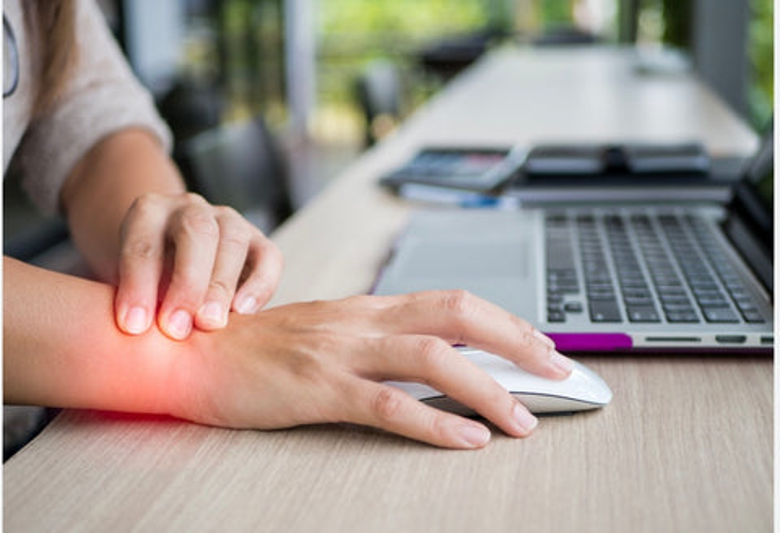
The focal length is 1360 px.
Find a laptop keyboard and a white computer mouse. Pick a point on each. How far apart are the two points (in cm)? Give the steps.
Laptop keyboard: pixel (642, 270), depth ≈ 76.5 cm
White computer mouse: pixel (524, 387), depth ≈ 62.4 cm
Difference in the image plane ≈ 9.7 cm
Depth difference = 76.5 − 62.4 = 14.1 cm
Distance = √(difference in the image plane² + depth difference²) = √(9.7² + 14.1²) = 17.1 cm
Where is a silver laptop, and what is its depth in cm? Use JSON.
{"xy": [611, 268], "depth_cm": 76.9}
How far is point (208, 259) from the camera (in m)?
0.66
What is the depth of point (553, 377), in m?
0.63
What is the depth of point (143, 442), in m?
0.62
